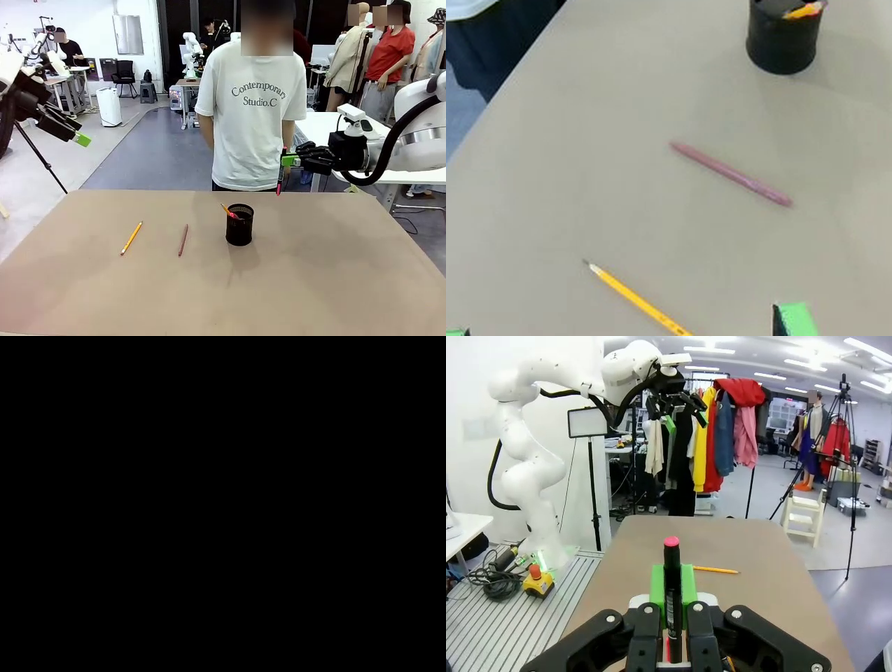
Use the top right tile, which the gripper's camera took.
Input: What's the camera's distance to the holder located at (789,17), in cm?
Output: 51.4 centimetres
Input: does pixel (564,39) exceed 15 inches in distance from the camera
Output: yes
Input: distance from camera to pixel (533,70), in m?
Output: 0.640 metres
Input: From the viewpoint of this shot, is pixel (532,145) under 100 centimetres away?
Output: yes
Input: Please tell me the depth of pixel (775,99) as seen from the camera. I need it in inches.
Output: 23.3 inches
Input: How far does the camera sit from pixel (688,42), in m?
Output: 0.634 metres
